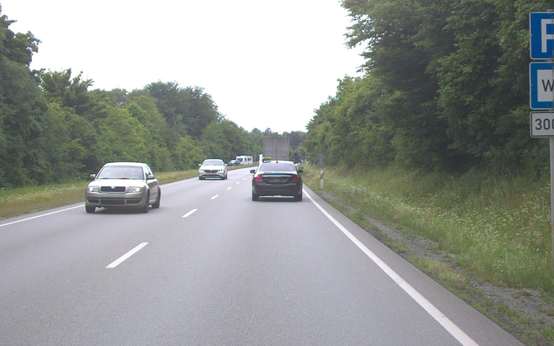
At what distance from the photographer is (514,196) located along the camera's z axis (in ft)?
89.6

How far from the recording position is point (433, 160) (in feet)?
142

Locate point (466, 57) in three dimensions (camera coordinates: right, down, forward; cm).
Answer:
(529, -319, 2786)

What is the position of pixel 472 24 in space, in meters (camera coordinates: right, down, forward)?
(5.47, -4.13, 27.93)

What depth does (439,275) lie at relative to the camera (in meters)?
13.1

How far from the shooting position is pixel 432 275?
13.2m

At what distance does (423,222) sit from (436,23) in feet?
36.9

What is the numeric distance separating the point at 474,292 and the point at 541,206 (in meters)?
11.5

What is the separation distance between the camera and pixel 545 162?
24.8 m

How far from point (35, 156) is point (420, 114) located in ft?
123

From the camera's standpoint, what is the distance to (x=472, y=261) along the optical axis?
47.8 ft

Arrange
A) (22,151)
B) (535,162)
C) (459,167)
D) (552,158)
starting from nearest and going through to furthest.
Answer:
(552,158) < (535,162) < (459,167) < (22,151)

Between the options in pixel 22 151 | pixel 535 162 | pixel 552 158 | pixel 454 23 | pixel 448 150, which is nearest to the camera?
pixel 552 158

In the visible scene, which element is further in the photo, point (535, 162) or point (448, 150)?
point (448, 150)

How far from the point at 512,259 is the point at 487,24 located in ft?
47.9

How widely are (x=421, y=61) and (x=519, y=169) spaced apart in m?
8.17

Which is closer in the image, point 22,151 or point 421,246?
point 421,246

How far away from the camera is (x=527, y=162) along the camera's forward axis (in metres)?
29.0

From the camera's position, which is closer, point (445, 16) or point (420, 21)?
point (445, 16)

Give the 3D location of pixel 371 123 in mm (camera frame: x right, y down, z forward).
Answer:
(6824, -3555, 72331)

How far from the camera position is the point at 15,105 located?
2415 inches

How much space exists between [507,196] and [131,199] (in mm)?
10551

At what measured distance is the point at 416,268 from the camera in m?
14.1
